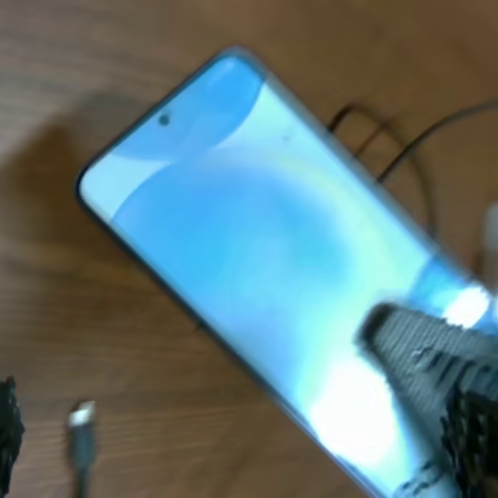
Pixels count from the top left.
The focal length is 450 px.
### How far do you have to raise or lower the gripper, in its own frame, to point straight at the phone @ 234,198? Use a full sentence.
The up/down offset of the phone @ 234,198 from the tool axis, in the gripper's own frame, is 0.023 meters up.

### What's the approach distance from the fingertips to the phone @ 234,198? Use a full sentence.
The fingertips would draw level with the phone @ 234,198 after a forward move of 0.066 meters.

